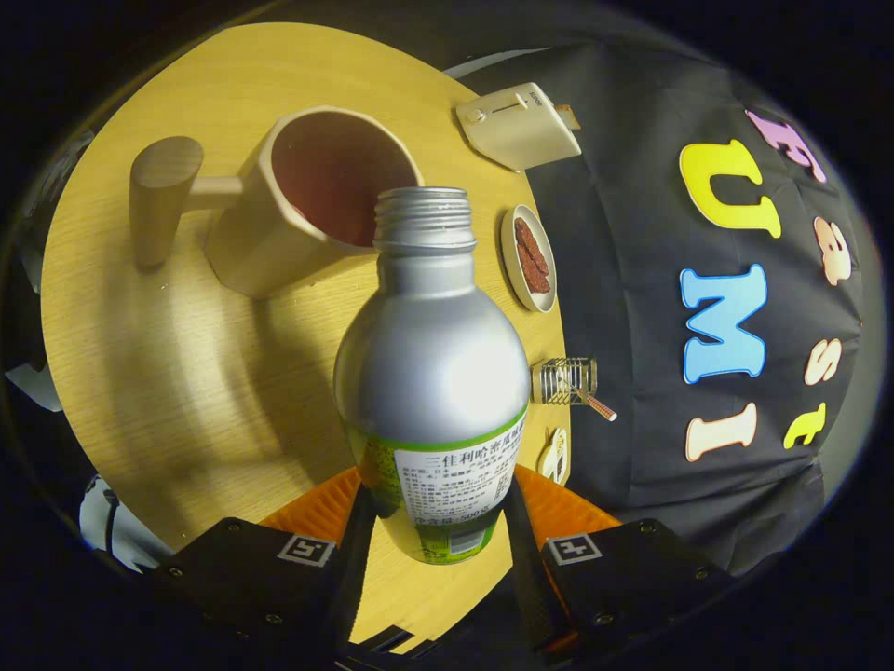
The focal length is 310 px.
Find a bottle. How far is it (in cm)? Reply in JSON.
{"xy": [430, 371], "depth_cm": 7.4}
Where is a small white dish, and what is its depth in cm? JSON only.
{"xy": [521, 211], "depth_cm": 50.9}
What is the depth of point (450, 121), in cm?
37.2
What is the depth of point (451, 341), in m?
0.076
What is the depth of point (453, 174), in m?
0.367
